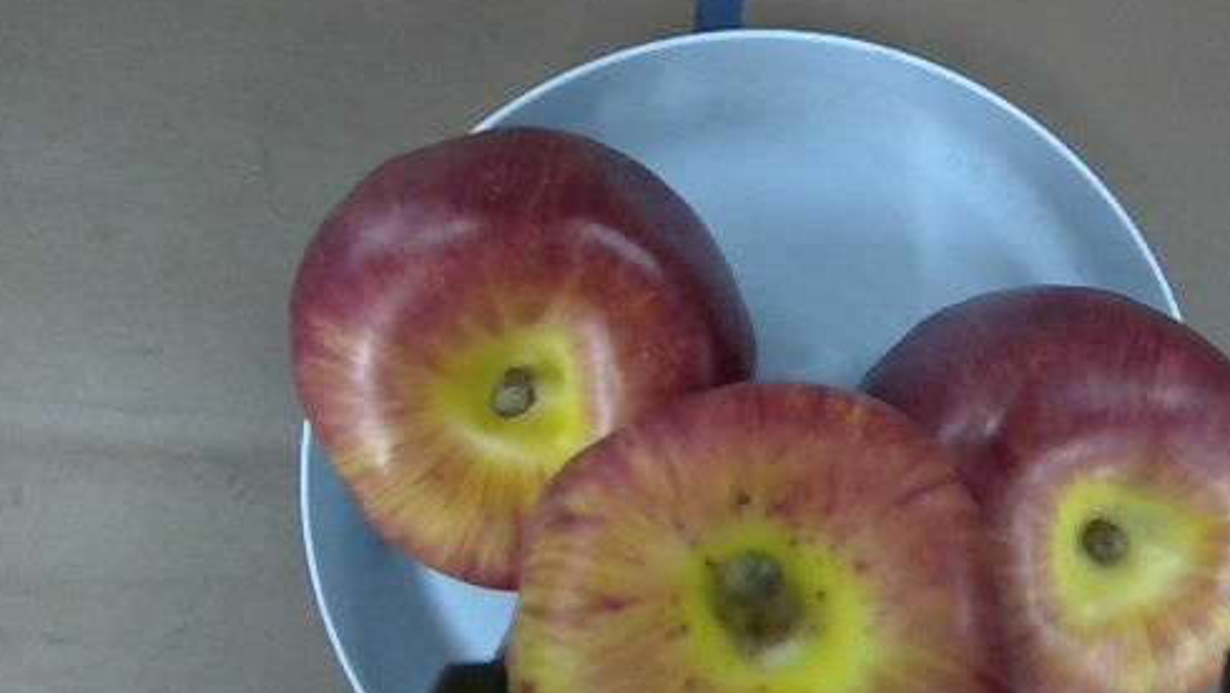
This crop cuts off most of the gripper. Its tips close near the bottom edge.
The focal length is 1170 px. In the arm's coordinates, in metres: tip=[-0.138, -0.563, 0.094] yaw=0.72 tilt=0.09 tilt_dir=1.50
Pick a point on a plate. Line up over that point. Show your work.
Plate: pixel (869, 187)
Going straight down, the gripper lands at: (857, 687)
Error right in the picture ≈ 0.015 m
Error up in the picture ≈ 0.072 m
Picture right, in the arm's axes = (cos(yaw), sin(yaw)) = (cos(0.72), sin(0.72)) = (0.752, 0.659)
Picture up, in the arm's axes = (-sin(yaw), cos(yaw)) = (-0.659, 0.752)
Move = error right × picture right + error up × picture up = 0.015 × (0.752, 0.659) + 0.072 × (-0.659, 0.752) = (-0.036, 0.064) m
Target = tip + move = (-0.138, -0.563) + (-0.036, 0.064) = (-0.174, -0.499) m
Distance to move = √((-0.036)² + 0.064²) = 0.073 m
Already lined up (within 0.02 m)? 0.073 ≥ 0.02, so no
